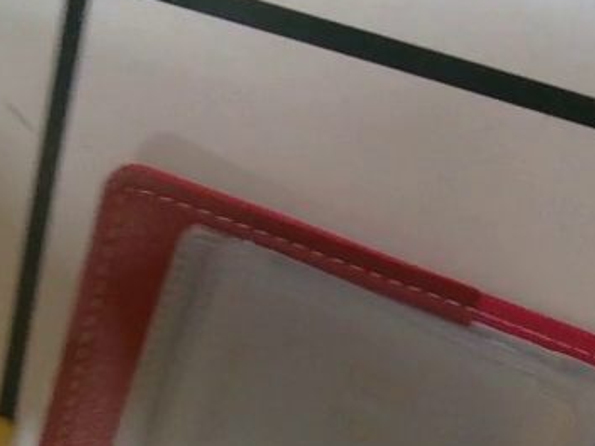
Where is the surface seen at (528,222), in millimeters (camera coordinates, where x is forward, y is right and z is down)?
(98, 34, 0)

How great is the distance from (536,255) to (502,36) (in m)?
0.032

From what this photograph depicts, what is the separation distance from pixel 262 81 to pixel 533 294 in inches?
2.03

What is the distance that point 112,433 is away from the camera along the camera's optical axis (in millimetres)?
108

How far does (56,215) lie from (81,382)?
0.028 meters

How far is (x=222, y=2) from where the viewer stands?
0.101 m

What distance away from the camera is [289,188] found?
0.339ft

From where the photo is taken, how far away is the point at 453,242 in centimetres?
10.0

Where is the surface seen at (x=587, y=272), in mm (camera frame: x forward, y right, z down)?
(97, 43, 7)

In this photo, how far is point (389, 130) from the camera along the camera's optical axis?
10.0 centimetres

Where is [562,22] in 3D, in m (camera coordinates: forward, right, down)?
(0.093, 0.036, -0.027)

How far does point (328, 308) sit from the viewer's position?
99 millimetres

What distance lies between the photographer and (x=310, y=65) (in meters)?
0.100

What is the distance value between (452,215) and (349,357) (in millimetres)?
26

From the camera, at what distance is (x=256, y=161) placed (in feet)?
0.340

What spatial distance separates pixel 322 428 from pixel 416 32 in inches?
2.37

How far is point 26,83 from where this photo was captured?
0.356 feet

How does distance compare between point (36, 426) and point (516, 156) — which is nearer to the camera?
point (516, 156)
